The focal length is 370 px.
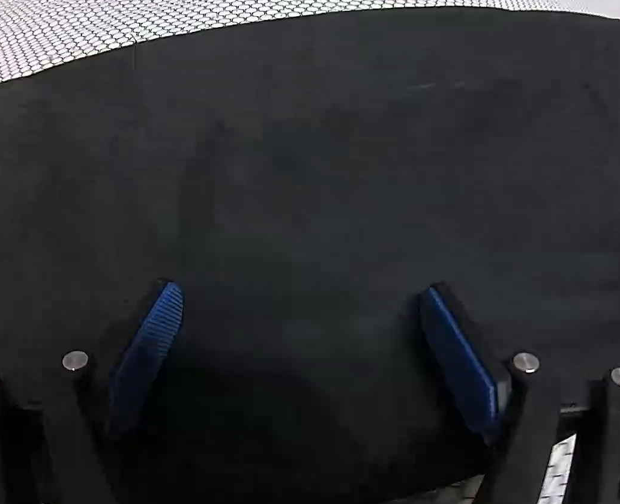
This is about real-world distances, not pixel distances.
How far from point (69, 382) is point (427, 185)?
130 mm

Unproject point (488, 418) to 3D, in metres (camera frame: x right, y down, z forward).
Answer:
(0.038, 0.037, 0.067)

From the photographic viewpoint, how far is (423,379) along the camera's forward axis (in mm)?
104

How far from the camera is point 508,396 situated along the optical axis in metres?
0.069

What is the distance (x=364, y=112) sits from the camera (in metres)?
0.149

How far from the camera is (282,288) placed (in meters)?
0.115

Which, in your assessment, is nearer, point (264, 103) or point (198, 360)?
point (198, 360)

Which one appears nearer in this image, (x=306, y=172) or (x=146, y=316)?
(x=146, y=316)

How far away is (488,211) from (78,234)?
6.06 inches

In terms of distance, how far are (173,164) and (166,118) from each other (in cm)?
2.7

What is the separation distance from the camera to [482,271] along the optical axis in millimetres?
119

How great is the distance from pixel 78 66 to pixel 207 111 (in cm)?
9.9

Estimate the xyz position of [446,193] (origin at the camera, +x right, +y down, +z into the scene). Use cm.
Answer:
(5.2, -2.1, 13.2)

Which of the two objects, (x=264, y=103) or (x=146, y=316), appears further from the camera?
(x=264, y=103)

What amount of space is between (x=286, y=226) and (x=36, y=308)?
96mm

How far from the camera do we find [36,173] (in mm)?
129

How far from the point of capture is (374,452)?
9.5 cm

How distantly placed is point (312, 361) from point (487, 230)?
0.256 feet

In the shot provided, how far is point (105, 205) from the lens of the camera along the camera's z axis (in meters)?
0.124

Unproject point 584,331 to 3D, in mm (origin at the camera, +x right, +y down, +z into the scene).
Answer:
(98, 33, 105)

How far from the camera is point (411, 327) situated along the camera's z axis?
4.36 inches
